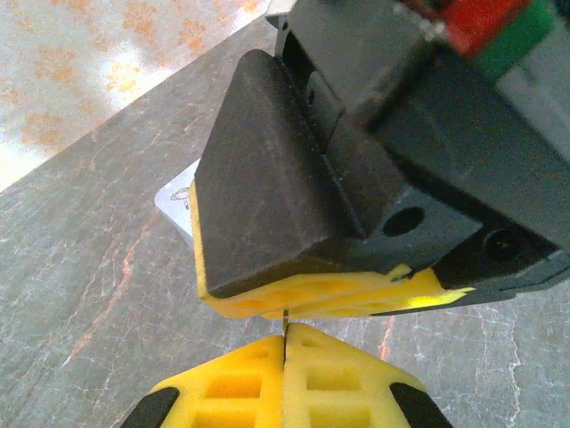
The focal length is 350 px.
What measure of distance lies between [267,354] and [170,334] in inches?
9.89

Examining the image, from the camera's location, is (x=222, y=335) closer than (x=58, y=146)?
Yes

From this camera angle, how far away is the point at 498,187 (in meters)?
0.043

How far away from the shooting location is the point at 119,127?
20.83 inches

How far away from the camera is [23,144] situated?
492 millimetres

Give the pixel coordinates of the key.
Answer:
(285,317)

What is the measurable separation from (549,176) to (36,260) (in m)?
0.466

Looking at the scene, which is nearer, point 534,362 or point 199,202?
point 199,202

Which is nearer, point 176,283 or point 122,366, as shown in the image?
point 122,366

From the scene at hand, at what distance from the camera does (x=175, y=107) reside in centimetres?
53.3

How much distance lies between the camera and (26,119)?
0.483 m

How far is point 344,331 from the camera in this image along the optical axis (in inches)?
10.73

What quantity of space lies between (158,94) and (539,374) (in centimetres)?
58.5

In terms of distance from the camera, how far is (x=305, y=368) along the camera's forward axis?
70 millimetres

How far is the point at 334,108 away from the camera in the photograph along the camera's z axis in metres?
0.062

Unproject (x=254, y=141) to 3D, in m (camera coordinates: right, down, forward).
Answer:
(-0.005, -0.014, 0.069)

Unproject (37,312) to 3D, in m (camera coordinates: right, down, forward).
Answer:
(-0.240, 0.097, 0.343)

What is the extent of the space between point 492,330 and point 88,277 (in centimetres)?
36.8
